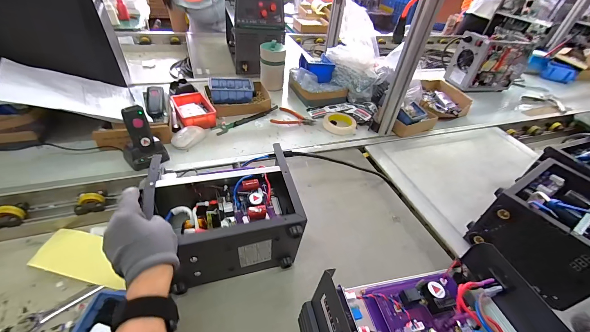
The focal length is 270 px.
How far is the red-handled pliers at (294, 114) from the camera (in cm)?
88.9
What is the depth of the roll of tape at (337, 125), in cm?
88.3
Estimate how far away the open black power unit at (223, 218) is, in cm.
46.9
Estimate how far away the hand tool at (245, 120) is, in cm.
86.2
